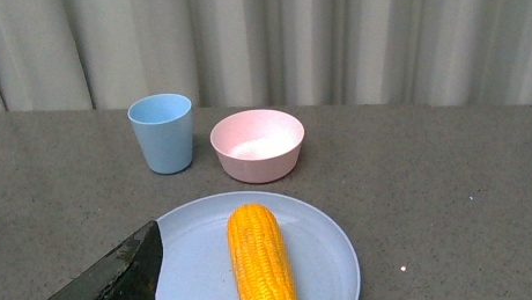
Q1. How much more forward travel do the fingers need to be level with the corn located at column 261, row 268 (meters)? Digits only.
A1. 0.202

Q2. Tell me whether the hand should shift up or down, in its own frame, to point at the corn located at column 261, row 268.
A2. down

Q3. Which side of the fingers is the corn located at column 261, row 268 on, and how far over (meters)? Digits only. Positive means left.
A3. +0.043

